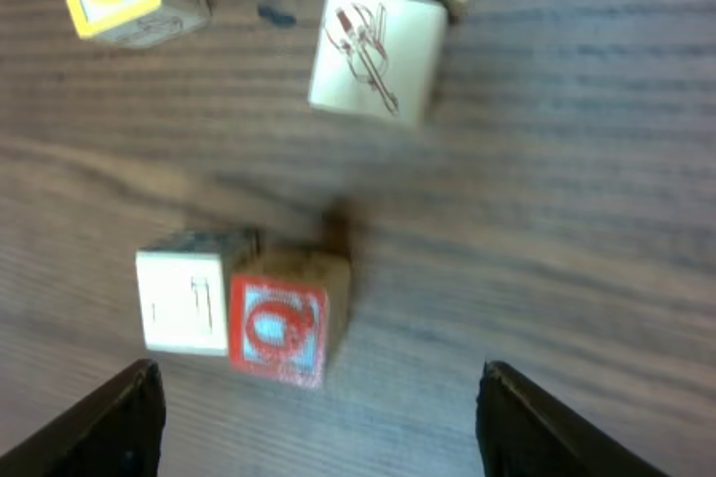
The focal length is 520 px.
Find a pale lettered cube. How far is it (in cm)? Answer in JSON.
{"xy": [383, 27], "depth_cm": 12.9}
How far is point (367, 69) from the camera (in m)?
0.131
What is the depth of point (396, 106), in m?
0.130
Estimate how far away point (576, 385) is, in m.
0.159
